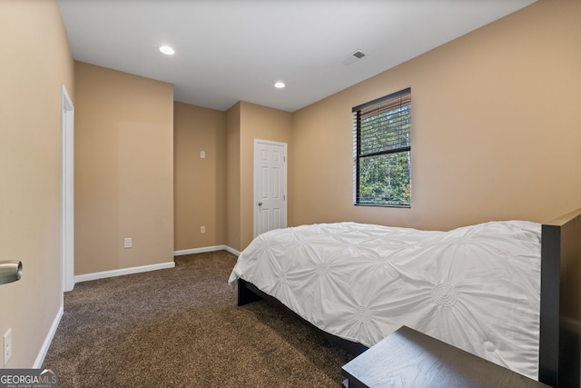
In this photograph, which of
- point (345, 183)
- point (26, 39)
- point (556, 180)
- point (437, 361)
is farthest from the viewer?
point (345, 183)

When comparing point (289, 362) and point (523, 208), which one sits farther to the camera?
point (523, 208)

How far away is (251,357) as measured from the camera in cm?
156

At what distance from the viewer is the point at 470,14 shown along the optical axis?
82.8 inches

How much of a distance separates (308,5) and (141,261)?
11.5ft

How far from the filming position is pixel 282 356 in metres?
1.57

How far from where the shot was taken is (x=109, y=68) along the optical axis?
3.06m

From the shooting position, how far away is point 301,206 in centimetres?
442

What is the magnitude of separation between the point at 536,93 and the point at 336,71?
6.40 feet

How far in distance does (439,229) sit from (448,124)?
1.08 m

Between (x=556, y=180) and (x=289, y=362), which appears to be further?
(x=556, y=180)

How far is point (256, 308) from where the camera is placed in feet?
7.34

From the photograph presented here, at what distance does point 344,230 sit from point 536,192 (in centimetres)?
155

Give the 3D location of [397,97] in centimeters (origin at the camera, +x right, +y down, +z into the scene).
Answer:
(130, -117, 297)

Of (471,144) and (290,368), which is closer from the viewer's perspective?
(290,368)

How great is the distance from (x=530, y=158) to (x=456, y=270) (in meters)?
1.61

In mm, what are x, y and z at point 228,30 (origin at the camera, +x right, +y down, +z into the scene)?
(-592, -1556, 2322)

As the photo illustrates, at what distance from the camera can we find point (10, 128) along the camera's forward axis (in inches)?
44.6

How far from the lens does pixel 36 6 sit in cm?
151

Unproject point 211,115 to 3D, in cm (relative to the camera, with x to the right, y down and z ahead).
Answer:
(-148, -145, 454)

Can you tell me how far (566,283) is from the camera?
61cm

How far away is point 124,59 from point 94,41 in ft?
1.12

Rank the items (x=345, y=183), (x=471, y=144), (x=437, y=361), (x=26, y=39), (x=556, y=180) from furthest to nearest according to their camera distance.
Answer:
(x=345, y=183) → (x=471, y=144) → (x=556, y=180) → (x=26, y=39) → (x=437, y=361)
